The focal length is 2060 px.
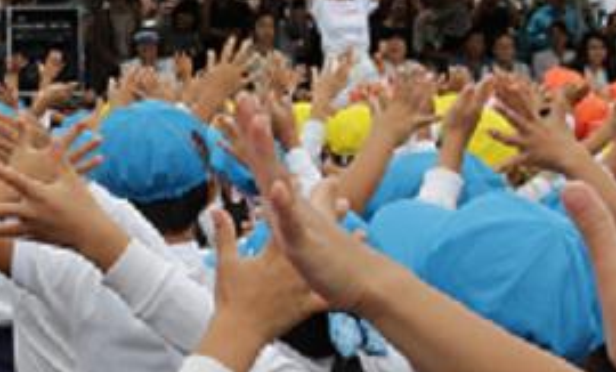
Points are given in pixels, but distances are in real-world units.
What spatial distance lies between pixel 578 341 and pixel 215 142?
3.42 meters

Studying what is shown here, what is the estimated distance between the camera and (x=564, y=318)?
9.92 feet

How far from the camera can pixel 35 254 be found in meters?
4.69

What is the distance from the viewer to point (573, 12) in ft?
57.7

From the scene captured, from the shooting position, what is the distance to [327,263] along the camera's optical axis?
86.2 inches

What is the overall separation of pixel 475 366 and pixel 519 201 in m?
1.17

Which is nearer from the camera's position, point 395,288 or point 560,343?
point 395,288

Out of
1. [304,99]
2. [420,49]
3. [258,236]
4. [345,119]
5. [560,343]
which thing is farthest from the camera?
[420,49]

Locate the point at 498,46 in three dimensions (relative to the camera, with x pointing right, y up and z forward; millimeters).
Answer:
(1520, 1110, 16477)

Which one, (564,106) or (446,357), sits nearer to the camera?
(446,357)

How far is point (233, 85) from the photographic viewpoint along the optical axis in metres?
6.90

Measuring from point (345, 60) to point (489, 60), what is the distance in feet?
25.4

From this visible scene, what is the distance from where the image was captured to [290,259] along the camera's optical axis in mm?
2213

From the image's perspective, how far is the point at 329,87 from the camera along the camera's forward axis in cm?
807

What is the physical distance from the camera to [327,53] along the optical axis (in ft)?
45.5

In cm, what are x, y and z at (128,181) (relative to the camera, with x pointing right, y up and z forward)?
(-43, 1, 492)

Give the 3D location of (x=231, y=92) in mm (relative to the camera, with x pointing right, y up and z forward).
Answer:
(-259, 317, 7004)

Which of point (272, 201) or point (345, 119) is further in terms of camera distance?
point (345, 119)

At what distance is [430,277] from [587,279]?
23 cm

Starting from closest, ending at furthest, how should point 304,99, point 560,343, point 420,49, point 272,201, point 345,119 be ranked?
point 272,201 → point 560,343 → point 345,119 → point 304,99 → point 420,49

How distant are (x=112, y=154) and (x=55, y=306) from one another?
1.31 ft

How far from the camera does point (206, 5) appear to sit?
16.5m

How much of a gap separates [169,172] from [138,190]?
9cm
